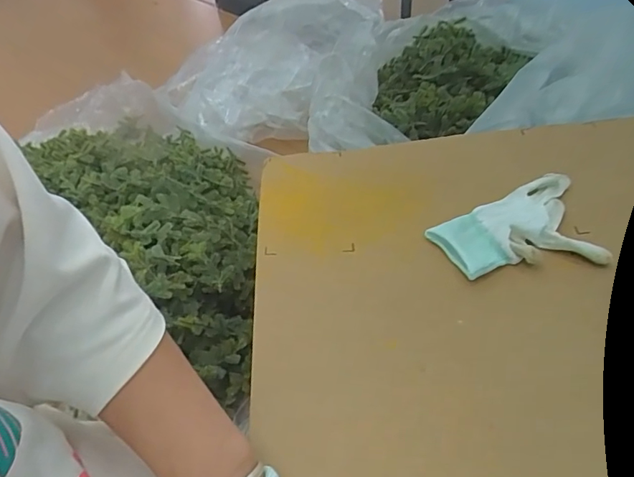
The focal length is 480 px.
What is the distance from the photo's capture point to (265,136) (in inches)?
51.13

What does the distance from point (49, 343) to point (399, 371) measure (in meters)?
0.262

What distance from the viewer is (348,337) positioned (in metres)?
0.438

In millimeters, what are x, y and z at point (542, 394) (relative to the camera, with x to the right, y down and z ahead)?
(183, 126, 393)

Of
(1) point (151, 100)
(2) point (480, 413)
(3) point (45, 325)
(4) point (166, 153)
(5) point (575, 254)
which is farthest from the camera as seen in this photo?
(1) point (151, 100)

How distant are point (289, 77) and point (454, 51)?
0.467m

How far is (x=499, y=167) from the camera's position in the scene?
588 mm

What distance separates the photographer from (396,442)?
1.202 feet

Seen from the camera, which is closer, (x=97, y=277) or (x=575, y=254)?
(x=97, y=277)

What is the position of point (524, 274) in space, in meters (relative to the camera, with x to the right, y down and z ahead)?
(0.204, 0.035, 0.476)

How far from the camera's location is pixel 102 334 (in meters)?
0.300

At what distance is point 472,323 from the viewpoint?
0.441 m

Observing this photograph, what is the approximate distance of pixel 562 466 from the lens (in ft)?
1.146

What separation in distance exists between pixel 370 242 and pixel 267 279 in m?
0.116

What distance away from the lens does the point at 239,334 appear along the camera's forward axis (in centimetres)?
78.1

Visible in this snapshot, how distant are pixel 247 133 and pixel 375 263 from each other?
0.890m

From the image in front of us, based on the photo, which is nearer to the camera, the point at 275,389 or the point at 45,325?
the point at 45,325

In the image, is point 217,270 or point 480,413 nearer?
point 480,413

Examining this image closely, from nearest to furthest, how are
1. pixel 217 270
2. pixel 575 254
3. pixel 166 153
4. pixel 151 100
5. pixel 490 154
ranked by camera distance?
pixel 575 254, pixel 490 154, pixel 217 270, pixel 166 153, pixel 151 100

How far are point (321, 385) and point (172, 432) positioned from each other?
5.51 inches

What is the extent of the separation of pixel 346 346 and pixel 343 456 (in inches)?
3.85

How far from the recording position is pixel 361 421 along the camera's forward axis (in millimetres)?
379

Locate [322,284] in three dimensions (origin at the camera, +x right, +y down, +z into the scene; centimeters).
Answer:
(0.5, 4.5, 48.2)
